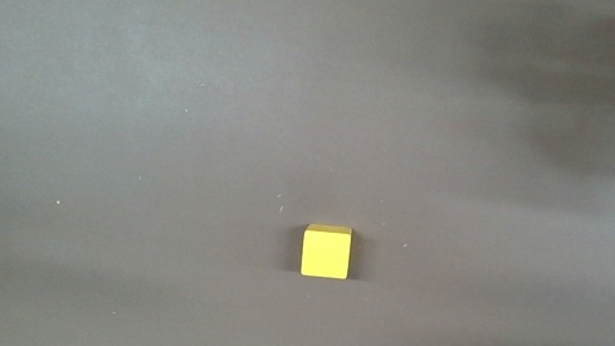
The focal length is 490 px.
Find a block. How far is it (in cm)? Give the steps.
Pixel: (326, 252)
Endpoints: (324, 277), (329, 225)
Size in pixels = √((329 − 324)² + (277 − 225)²) = 52 px
True size ≈ 5.6 cm
Depth = focal length × true size ÷ size in pixels = 490 × 5.6 ÷ 52 = 52.8 cm
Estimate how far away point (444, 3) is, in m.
0.52
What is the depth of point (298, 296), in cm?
58.7
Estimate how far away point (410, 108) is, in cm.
54.2
